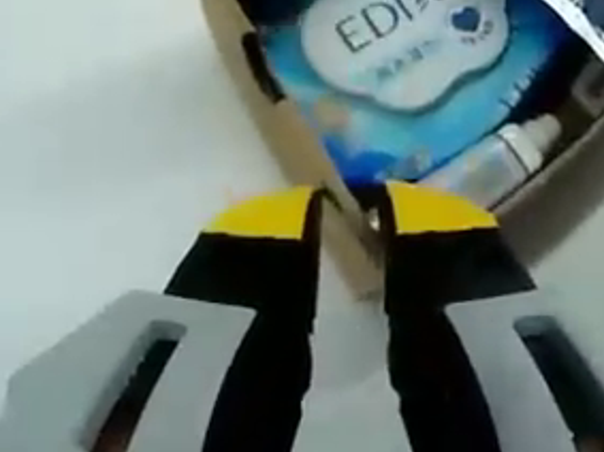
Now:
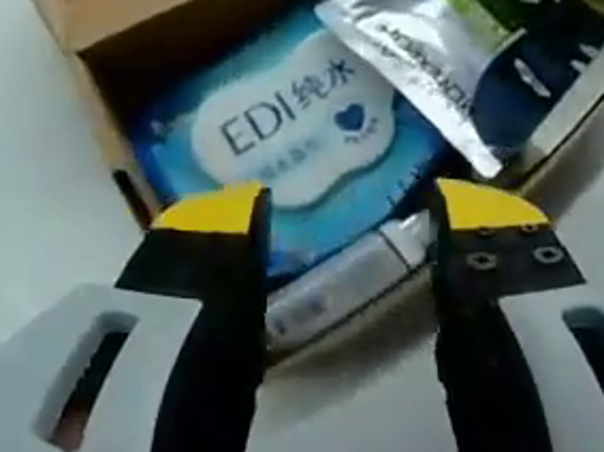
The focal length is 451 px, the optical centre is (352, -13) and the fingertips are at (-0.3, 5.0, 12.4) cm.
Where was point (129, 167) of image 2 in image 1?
[256, 35]
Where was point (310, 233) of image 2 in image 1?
[425, 138]
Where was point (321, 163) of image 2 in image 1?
[437, 63]
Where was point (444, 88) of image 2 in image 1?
out of view
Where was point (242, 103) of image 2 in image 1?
[358, 2]
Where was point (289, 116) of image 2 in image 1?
[405, 15]
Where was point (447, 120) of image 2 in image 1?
[567, 12]
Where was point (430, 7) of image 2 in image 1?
out of view
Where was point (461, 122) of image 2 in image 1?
[578, 16]
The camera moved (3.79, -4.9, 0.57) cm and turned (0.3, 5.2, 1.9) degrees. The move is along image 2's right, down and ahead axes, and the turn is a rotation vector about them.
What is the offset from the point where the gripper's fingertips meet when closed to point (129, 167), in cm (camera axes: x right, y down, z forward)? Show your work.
Same point in image 1: (256, 35)
Lens distortion: too large to triangulate
Estimated depth ≈ 14.9 cm
Right of the camera ≈ -8.6 cm
Down from the camera ≈ 6.9 cm
From the fingertips = (right, down, depth) - fingertips = (-8.6, 6.9, 14.9) - (-0.3, 5.0, 12.4) = (-8.3, 1.9, 2.5) cm
Between the fingers? no
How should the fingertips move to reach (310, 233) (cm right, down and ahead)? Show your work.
Same point in image 1: (425, 138)
Lens distortion: too large to triangulate
Estimated depth ≈ 19.0 cm
Right of the camera ≈ -2.0 cm
Down from the camera ≈ 11.6 cm
From the fingertips = (right, down, depth) - fingertips = (-2.0, 11.6, 19.0) - (-0.3, 5.0, 12.4) = (-1.7, 6.6, 6.6) cm
Between the fingers? no
